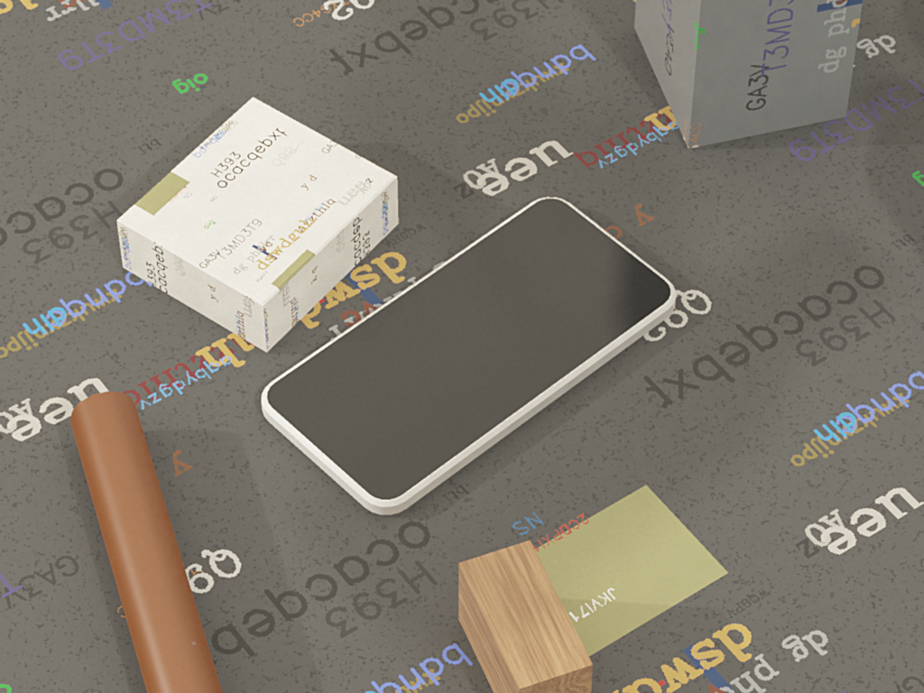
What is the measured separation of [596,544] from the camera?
1090 millimetres

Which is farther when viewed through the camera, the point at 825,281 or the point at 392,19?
the point at 392,19

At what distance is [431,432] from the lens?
43.82 inches

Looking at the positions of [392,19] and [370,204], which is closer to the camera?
[370,204]

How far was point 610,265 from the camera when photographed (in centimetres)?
116.6

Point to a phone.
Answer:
(466, 355)

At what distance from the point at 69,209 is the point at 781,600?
333 mm

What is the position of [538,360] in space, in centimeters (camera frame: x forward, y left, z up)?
(113.5, -2.9, -0.5)

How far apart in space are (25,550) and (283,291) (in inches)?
5.53

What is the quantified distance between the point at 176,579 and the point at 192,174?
0.190 metres

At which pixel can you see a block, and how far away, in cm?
(520, 624), 102.6 cm

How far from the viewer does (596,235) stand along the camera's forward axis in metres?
1.176

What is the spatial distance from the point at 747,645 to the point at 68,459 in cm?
26.3

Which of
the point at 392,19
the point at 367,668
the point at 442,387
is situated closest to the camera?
the point at 367,668

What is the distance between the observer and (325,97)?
1.237m

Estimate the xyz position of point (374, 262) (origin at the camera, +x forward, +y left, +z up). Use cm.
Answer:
(117.8, 3.5, 3.3)

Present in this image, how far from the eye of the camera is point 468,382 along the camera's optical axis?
1.129 metres

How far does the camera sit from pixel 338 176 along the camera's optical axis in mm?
1168

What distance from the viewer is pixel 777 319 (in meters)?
1.159
